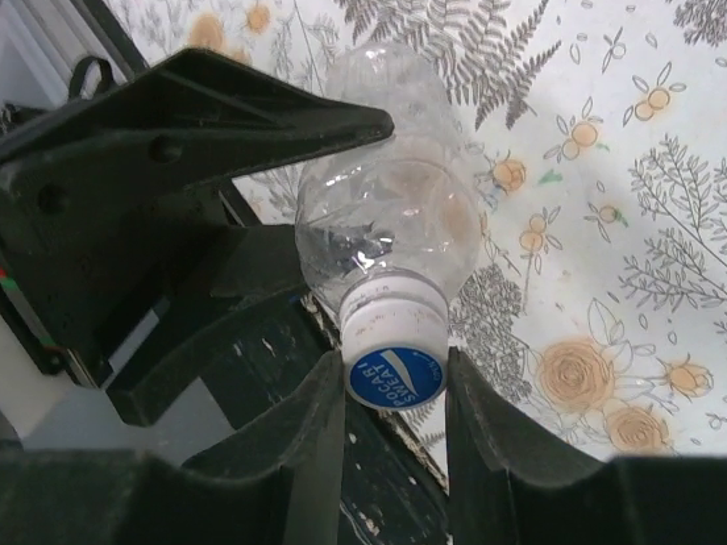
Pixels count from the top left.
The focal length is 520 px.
Question: 40 mm of clearance, enough for the cap?
Answer: Yes

Question: Find the distance between the bottle and the camera. Answer in mm. Leave out the unit.
Answer: 160

